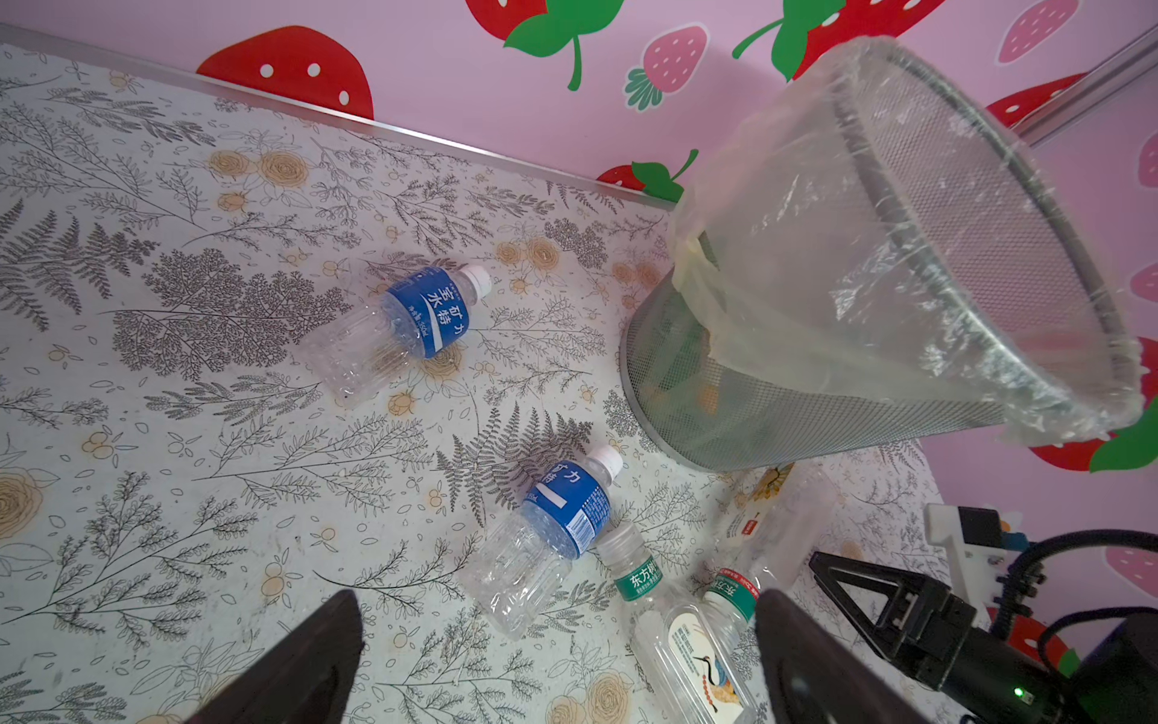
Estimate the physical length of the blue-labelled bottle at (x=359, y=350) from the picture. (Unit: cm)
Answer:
16.2
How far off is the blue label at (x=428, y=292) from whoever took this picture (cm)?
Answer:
32.7
